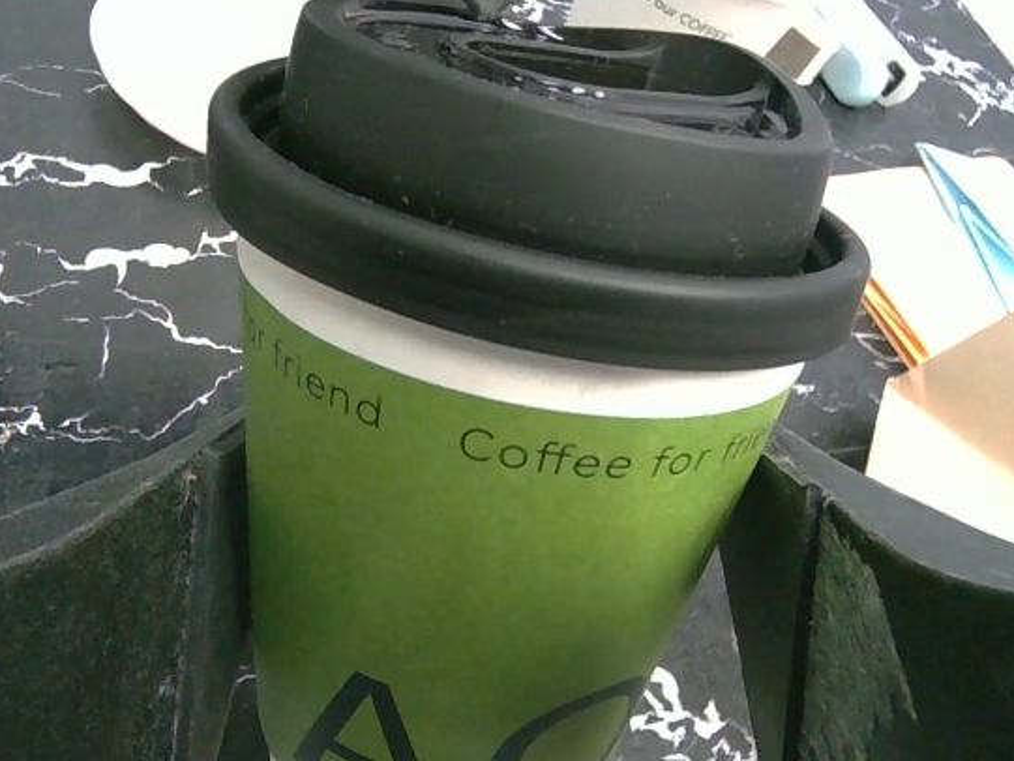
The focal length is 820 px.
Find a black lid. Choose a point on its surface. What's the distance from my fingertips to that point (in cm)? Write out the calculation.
Where the fingertips would meet: pixel (494, 416), depth ~ 14.9 cm
Black lid: pixel (626, 147), depth ~ 7.5 cm
Forward = object depth - fingertip depth = 7.5 - 14.9 = -7.4 cm
Right of the fingertips ~ 1.6 cm
Down from the fingertips ~ -3.3 cm
Straight-line distance = sqrt(forward**2 + right**2 + down**2) = sqrt((-7.4)**2 + 1.6**2 + (-3.3)**2) = 8.3 cm
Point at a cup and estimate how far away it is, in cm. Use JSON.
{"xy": [516, 396], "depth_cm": 8.1}
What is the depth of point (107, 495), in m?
0.096
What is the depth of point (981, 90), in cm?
57.1
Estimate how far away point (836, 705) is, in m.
0.083
